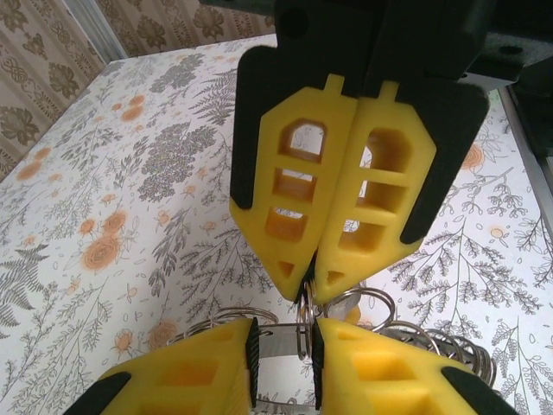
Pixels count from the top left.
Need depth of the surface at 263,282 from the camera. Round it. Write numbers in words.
Thirty centimetres
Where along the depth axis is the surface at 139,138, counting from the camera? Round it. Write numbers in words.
Fifty-one centimetres
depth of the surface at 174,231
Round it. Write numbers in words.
Thirty-seven centimetres
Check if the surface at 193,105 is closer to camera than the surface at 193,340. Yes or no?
No
